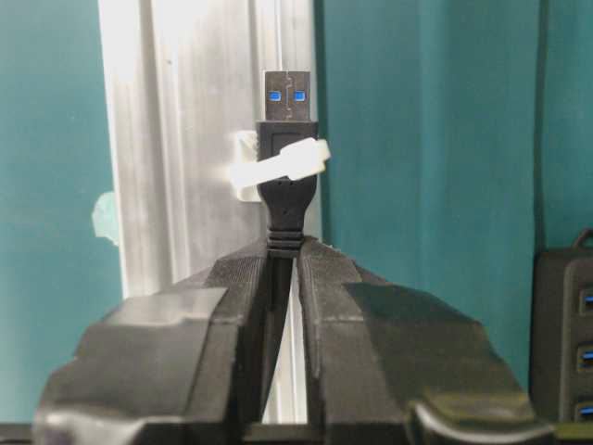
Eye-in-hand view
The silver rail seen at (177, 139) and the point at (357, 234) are 7 centimeters apart.
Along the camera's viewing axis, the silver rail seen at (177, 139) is 19 centimeters out.
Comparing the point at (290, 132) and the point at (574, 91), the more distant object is the point at (574, 91).
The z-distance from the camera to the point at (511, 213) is 22 centimeters.
